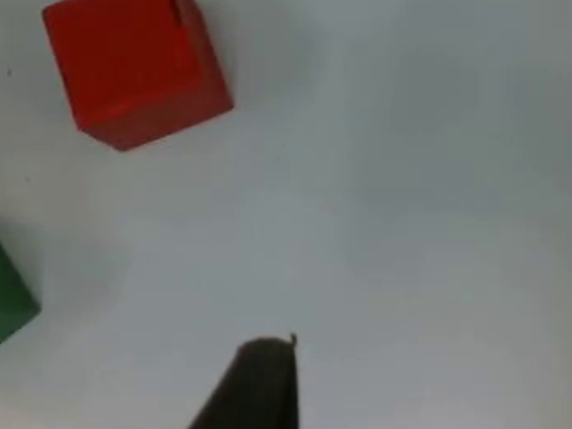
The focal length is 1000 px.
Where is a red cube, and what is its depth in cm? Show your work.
Location: (133, 49)
Edge pixels: (64, 86), (206, 32)
Size in pixels = sqrt((206 - 64)**2 + (86 - 32)**2) = 152 px
Real size ~ 5.9 cm
Depth = focal length * real size / size in pixels = 1000 * 5.9 / 152 = 38.8 cm
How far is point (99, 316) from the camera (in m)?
0.392
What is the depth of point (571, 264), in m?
0.372
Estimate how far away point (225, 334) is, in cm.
38.4
